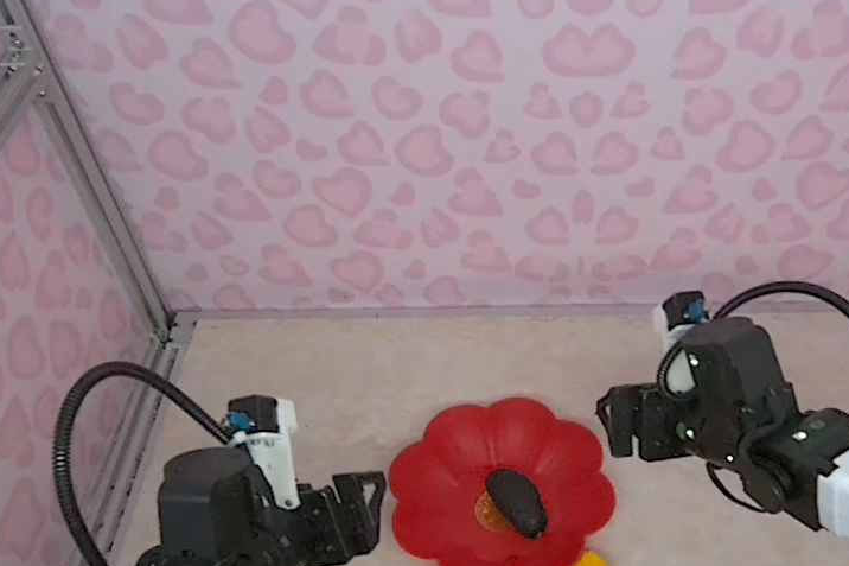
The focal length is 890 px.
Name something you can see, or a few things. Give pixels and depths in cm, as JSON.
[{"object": "left aluminium frame post", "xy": [21, 37], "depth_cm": 92.2}]
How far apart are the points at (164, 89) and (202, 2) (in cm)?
12.0
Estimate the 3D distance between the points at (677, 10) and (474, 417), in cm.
50.7
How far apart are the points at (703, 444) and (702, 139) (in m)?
0.485
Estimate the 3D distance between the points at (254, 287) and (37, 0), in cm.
42.8
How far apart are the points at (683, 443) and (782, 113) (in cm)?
48.9
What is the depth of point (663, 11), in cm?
95.4
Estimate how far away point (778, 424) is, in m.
0.670
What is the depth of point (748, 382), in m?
0.665
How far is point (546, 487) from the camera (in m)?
1.039
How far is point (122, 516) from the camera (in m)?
1.056
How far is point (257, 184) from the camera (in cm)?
111.0
